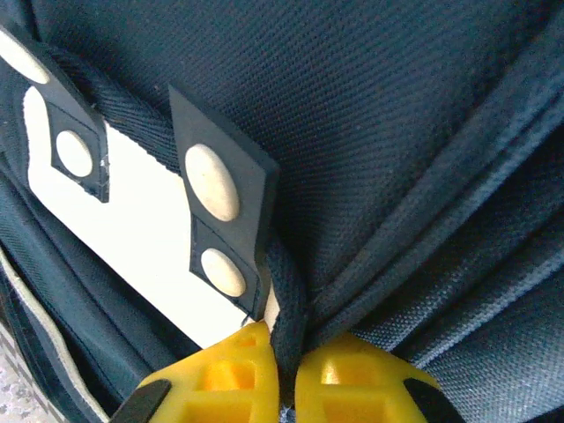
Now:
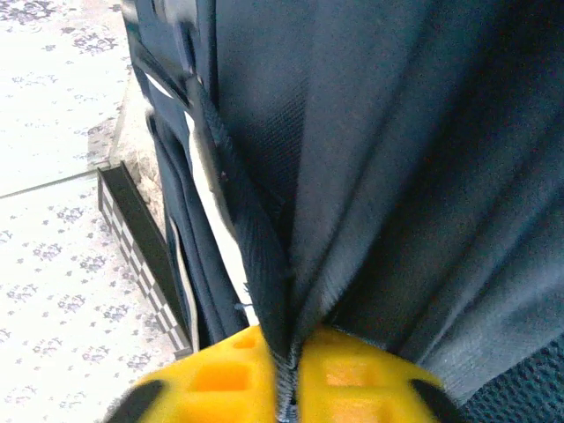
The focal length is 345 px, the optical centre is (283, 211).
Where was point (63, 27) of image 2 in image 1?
out of view
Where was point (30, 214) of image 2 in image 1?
out of view
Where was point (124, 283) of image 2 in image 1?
[19, 404]
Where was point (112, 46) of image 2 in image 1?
out of view
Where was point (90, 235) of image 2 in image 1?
out of view
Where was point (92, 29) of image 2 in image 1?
out of view
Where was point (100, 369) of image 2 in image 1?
out of view
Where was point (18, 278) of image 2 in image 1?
out of view
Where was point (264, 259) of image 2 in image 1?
moved
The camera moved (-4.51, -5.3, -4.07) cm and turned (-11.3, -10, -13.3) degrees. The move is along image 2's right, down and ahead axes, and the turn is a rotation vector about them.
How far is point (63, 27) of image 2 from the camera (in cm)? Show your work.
Same point in image 1: out of view, so can't triangulate
Depth by eye ≈ 34.8 cm
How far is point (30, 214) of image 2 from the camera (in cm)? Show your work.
Same point in image 1: out of view, so can't triangulate
Depth by eye ≈ 68.7 cm
